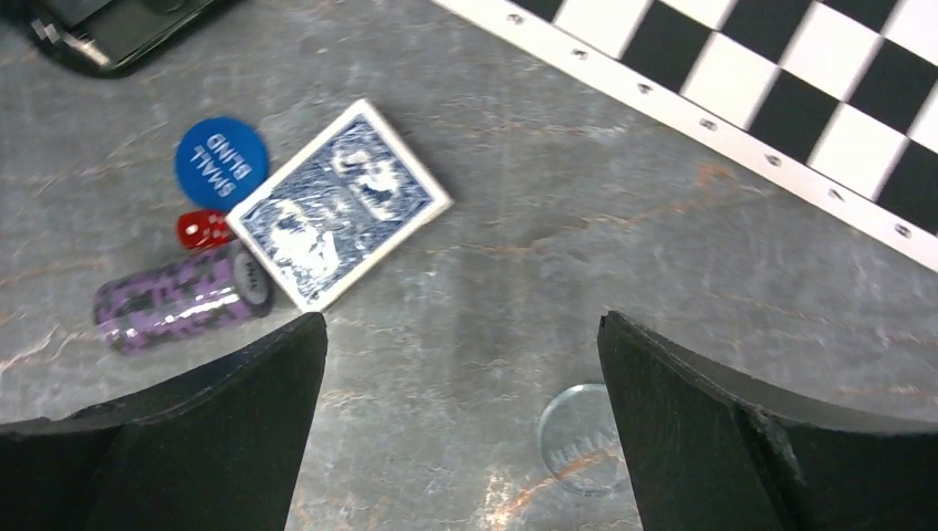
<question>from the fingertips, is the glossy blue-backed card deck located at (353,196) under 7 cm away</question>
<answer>No</answer>
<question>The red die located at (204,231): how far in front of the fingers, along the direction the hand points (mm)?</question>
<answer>About 81 mm</answer>
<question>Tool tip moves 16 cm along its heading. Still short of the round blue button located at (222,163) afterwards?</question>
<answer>No</answer>
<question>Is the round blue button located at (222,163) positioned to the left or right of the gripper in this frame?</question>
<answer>Left</answer>
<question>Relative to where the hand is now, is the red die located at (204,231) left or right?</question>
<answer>Left</answer>
